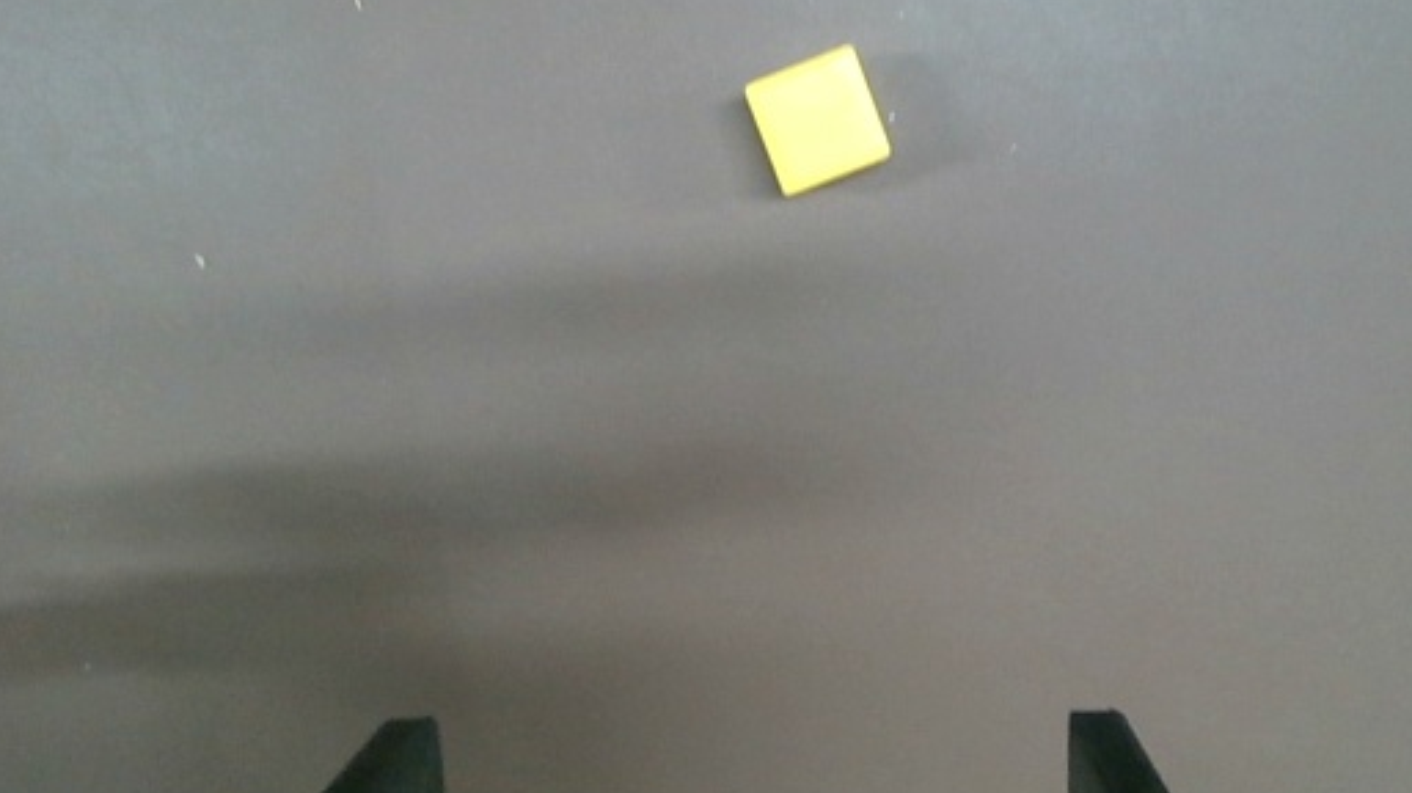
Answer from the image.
the yellow block @ (x=816, y=119) depth value (cm) ... 46.0
the yellow block @ (x=816, y=119) grasp width (cm) ... 5.1
